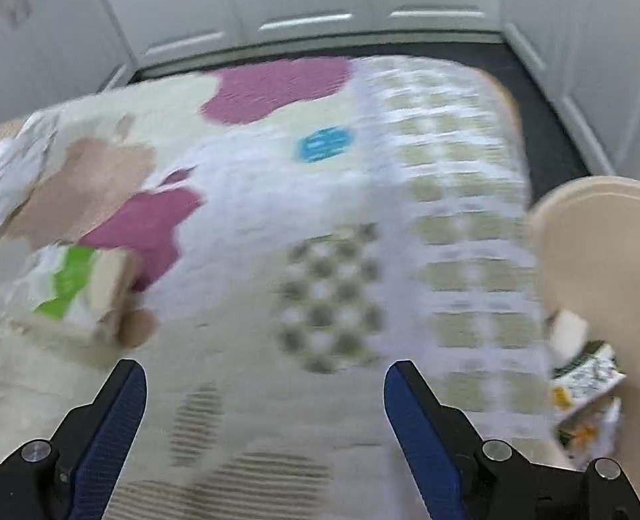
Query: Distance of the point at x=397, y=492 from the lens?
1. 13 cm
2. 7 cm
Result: 1
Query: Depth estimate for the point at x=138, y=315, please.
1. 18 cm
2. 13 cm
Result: 1
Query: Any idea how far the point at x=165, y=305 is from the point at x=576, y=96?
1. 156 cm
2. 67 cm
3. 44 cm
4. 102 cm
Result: 4
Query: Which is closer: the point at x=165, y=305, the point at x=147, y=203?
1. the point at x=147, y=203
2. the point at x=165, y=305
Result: 2
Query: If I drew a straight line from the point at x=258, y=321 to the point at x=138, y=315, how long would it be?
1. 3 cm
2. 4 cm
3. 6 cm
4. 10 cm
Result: 3
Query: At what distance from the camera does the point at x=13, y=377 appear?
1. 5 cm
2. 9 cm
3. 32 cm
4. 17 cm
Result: 4
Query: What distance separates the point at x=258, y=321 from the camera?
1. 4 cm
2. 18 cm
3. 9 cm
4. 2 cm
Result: 2
